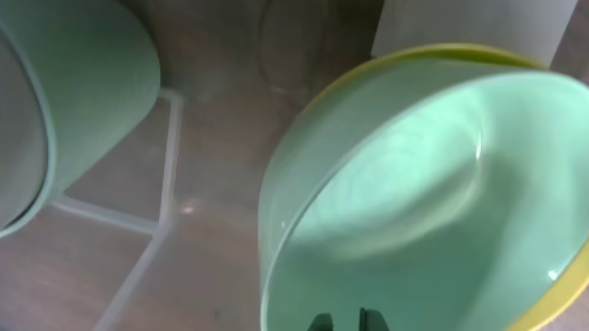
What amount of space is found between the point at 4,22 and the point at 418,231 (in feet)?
0.511

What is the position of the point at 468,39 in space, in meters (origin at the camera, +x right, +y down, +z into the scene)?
(0.072, -0.052, 0.169)

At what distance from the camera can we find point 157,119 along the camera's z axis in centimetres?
20.8

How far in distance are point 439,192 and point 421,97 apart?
91mm

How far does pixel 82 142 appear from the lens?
129 mm

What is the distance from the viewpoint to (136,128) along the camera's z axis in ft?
0.693

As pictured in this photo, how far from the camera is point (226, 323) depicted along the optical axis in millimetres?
248

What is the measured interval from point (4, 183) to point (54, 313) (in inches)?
7.99

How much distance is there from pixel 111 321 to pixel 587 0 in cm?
29.5

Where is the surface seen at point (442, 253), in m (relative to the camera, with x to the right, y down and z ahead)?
(0.064, 0.038, 0.176)

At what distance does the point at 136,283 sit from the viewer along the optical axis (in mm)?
247

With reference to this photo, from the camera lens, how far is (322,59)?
0.605ft

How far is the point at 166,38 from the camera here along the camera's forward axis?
19.3cm

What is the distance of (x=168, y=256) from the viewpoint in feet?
0.775

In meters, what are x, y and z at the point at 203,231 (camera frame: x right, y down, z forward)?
(-0.047, 0.035, 0.227)

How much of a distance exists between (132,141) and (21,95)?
11.1 centimetres

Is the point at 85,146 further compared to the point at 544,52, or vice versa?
the point at 544,52

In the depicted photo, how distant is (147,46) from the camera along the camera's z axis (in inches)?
7.19

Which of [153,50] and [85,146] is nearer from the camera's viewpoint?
[85,146]

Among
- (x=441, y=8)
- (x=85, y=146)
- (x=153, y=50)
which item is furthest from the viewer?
(x=153, y=50)

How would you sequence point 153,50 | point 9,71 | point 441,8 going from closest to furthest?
point 9,71 < point 441,8 < point 153,50

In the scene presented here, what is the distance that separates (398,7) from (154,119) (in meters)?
0.122
